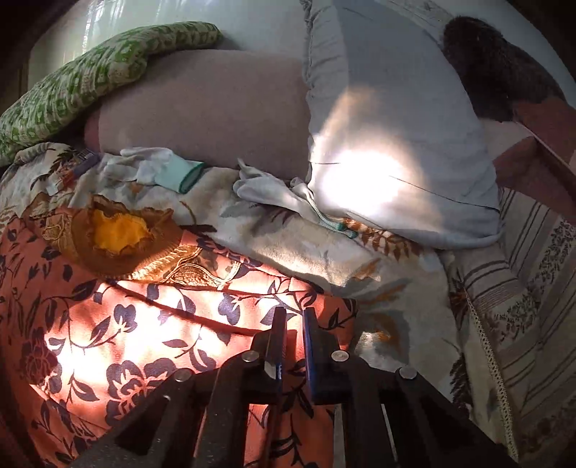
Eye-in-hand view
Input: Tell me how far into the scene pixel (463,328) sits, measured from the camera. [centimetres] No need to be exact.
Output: 22 cm
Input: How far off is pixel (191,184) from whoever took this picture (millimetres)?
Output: 267 mm
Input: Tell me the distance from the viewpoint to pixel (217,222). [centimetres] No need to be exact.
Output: 25 cm
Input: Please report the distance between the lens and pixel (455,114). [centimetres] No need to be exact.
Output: 23 cm
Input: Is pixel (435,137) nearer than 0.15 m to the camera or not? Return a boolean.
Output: false
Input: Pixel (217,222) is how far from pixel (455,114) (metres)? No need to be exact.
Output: 0.40 m
